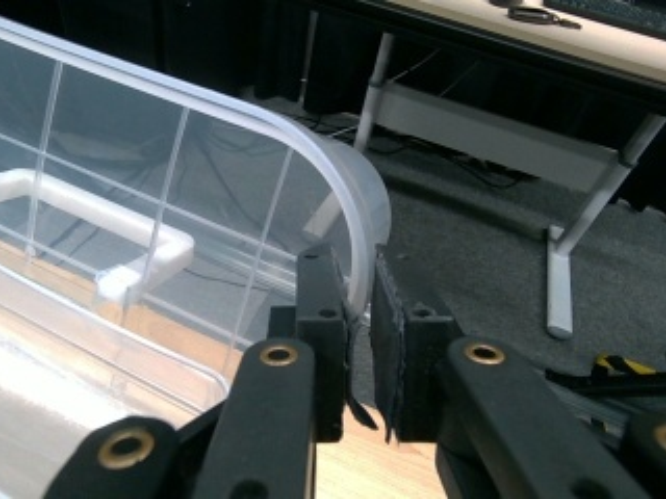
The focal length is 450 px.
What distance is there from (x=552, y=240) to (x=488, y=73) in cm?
60.8

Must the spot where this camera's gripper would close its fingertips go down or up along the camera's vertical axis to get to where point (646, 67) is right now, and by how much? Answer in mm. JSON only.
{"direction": "up", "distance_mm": 318}

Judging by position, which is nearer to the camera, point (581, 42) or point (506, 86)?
point (581, 42)

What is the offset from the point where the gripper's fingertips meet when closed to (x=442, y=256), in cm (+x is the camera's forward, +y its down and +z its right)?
(137.1, 1.7, 34.8)

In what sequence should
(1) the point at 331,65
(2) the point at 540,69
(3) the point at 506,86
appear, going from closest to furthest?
1. (2) the point at 540,69
2. (3) the point at 506,86
3. (1) the point at 331,65

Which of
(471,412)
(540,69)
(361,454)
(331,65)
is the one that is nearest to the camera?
(471,412)

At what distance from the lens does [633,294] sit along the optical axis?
1511 mm

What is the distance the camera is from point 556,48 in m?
0.776

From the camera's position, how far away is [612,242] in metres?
1.694

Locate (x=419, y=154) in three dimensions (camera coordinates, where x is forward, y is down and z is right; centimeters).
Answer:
(189.6, -39.4, 35.6)

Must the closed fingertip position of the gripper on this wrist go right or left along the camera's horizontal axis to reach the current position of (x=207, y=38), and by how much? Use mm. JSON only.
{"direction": "left", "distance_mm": 432}

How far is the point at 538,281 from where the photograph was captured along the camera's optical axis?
147.7cm

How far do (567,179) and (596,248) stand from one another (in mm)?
378

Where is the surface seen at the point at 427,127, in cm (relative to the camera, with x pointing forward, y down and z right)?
(147.4, -39.4, 30.4)

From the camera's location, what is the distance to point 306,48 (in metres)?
1.815

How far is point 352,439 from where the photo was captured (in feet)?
1.070

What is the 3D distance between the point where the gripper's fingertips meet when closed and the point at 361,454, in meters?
0.250

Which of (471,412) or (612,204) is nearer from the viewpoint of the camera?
(471,412)

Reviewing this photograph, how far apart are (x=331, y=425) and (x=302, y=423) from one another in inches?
1.09

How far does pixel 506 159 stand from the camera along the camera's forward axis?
1.452m

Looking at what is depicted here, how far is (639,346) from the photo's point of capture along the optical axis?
135.6cm

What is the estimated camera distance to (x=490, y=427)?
5.8 centimetres

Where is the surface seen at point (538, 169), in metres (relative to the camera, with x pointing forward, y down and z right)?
(1.439, -0.251, 0.640)

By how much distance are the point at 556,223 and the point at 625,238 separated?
10.53 inches

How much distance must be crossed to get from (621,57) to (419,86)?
86.2cm

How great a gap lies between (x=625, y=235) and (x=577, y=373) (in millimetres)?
761

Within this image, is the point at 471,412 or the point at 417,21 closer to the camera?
the point at 471,412
